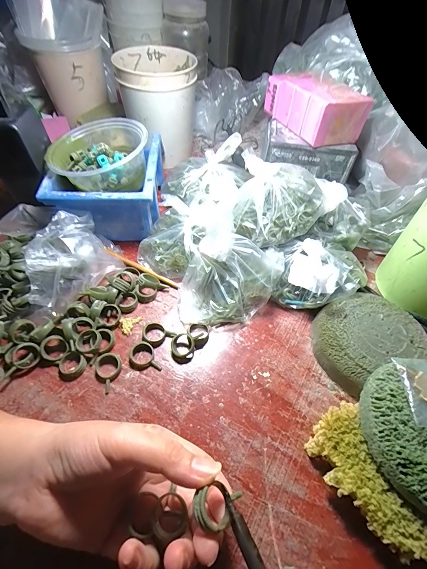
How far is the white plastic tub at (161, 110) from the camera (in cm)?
43.0
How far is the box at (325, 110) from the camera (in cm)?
36.0
